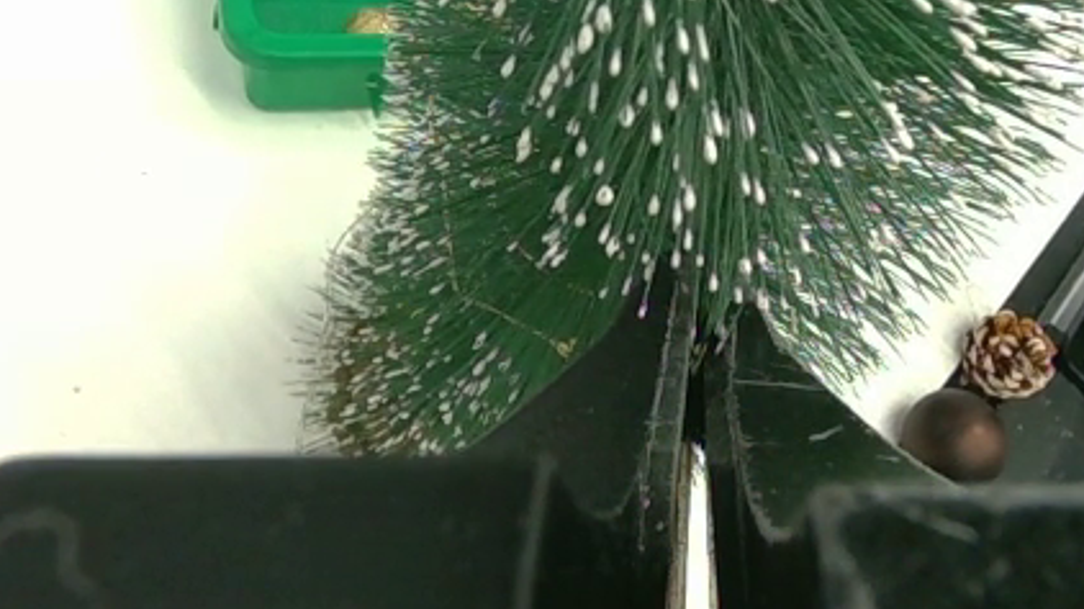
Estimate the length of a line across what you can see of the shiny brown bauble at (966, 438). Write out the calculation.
Actual size ≈ 4.8 cm
Opposite edges: (910, 410), (1006, 458)
Apparent size = √((1006 − 910)² + (458 − 410)²) = 107 px
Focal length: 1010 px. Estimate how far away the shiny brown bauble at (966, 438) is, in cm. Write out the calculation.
Depth = focal length × actual size ÷ apparent size = 1010 × 4.8 ÷ 107 = 45.3 cm
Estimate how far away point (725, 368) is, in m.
0.100
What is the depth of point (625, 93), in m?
0.123
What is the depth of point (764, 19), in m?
0.119
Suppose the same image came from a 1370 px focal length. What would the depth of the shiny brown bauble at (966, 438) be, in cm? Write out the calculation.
Depth = focal length × actual size ÷ apparent size = 1370 × 4.8 ÷ 107 = 61.5 cm
